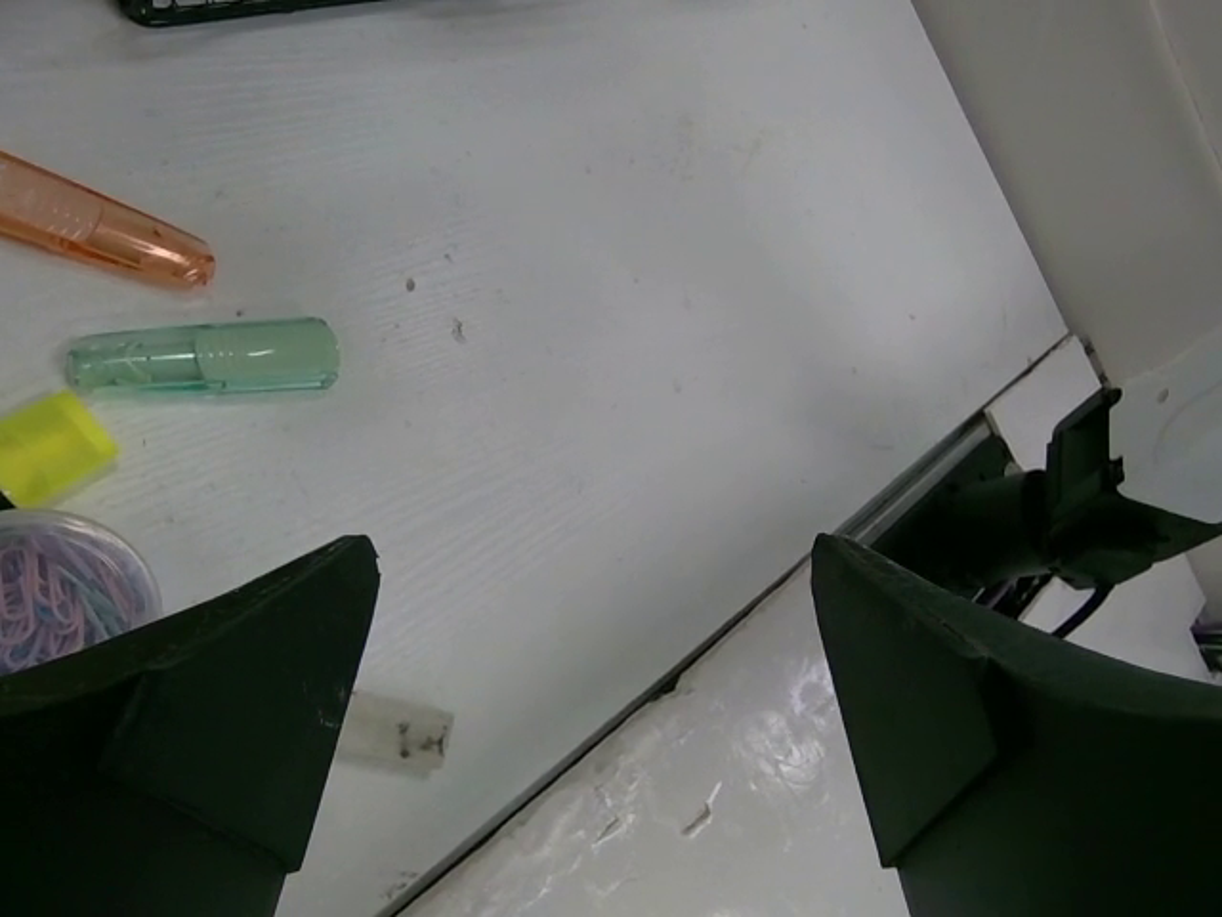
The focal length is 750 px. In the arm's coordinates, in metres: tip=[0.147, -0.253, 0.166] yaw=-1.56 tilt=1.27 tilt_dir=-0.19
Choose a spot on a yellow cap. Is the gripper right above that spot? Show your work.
Yellow cap: pixel (52, 444)
Where the gripper would land: (371, 628)
Error right in the image ≈ -0.105 m
Error up in the image ≈ 0.048 m
Image right, in the arm's axes = (cos(yaw), sin(yaw)) = (cos(-1.56), sin(-1.56)) = (0.011, -1.000)
Image up, in the arm's axes = (-sin(yaw), cos(yaw)) = (1.000, 0.011)
Move = error right · image right + error up · image up = -0.105 · (0.011, -1.000) + 0.048 · (1.000, 0.011) = (0.047, 0.106) m
New position = tip + move = (0.147, -0.253) + (0.047, 0.106) = (0.194, -0.147) m
Distance to move = √(0.047² + 0.106²) = 0.116 m
Lined up (within 0.02 m)? 0.116 ≥ 0.02, so no
